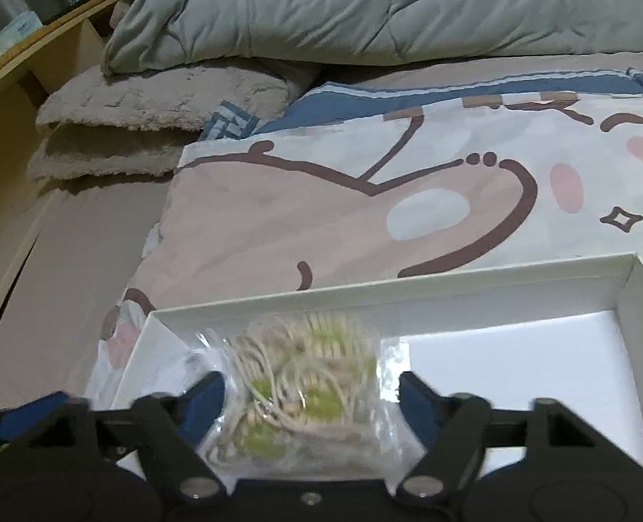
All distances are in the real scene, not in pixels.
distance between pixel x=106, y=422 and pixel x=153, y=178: 50 cm
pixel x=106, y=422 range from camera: 7 cm
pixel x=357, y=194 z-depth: 32 cm
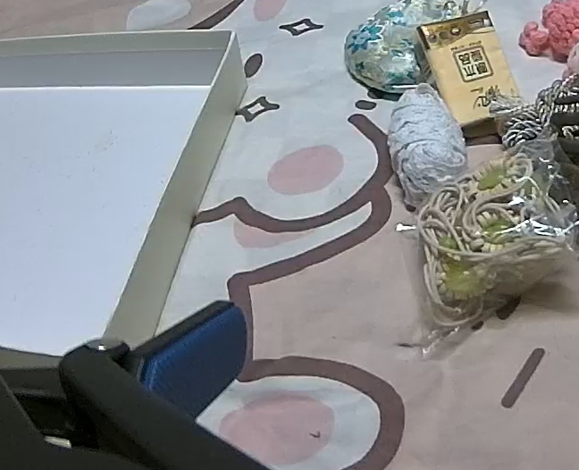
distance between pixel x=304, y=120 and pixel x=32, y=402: 38 cm
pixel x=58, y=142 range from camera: 50 cm
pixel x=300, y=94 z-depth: 48 cm
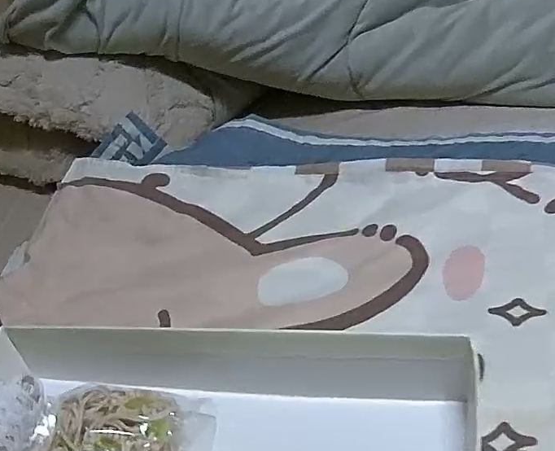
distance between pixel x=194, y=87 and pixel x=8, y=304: 35 cm
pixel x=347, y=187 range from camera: 50 cm
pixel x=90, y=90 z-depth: 64 cm
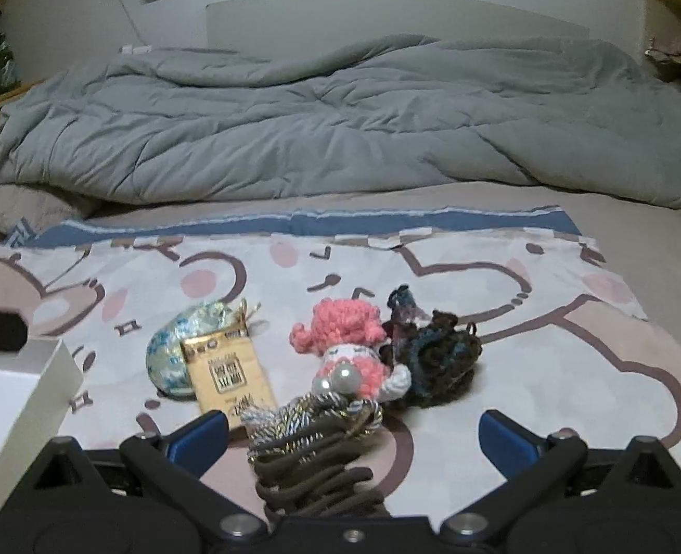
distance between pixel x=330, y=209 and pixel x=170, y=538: 55 cm
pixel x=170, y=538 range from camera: 5 cm
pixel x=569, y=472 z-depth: 7 cm
